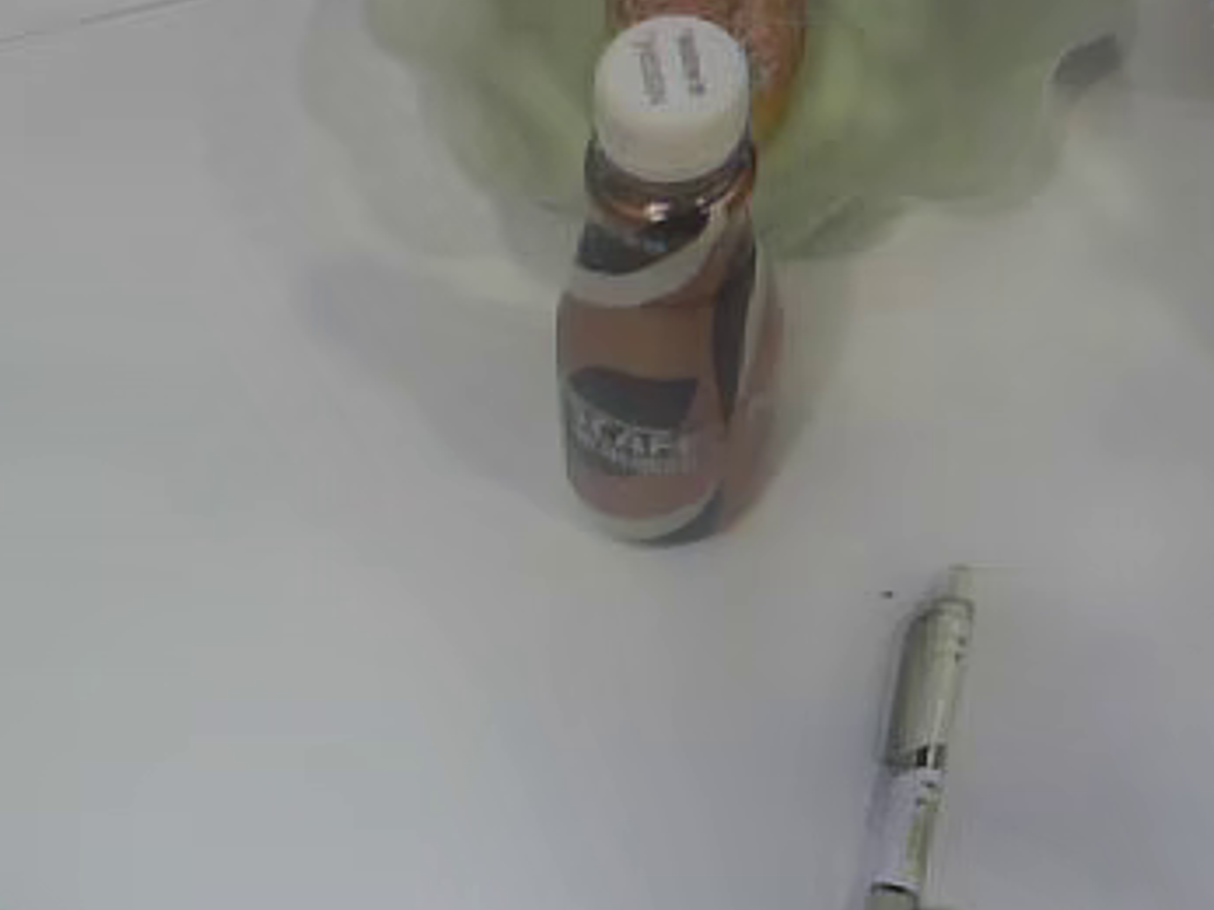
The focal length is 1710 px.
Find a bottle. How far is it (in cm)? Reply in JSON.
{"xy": [669, 320], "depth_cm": 39.6}
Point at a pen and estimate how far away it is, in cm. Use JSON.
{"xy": [932, 645], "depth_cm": 45.5}
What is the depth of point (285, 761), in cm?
47.0
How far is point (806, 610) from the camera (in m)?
0.47
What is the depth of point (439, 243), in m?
0.54
